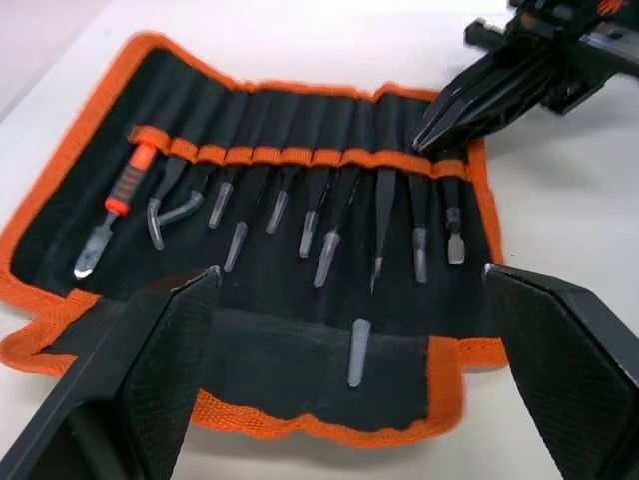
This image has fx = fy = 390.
- depth gap the spot at pixel [334, 131] vs the spot at pixel [573, 429] (m): 0.137
- the spot at pixel [578, 402] distance to camera (m): 0.066
- farther object (the spot at pixel [239, 129] | the spot at pixel [571, 385]): spot at pixel [239, 129]
- camera range to the spot at pixel [124, 257] (m): 0.167
- the spot at pixel [280, 327] z-depth (m): 0.146
